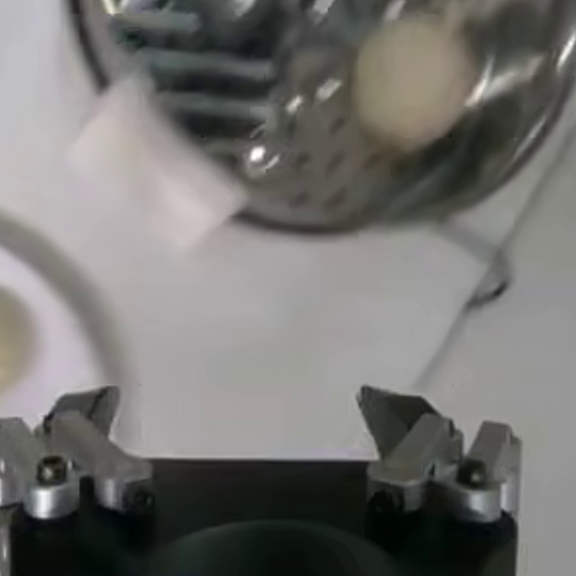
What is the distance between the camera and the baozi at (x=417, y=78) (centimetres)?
37.2
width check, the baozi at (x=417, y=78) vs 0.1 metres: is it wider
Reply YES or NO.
NO
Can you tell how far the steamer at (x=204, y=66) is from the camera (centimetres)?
36.8
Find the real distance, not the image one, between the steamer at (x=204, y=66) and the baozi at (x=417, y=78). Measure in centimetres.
12.4
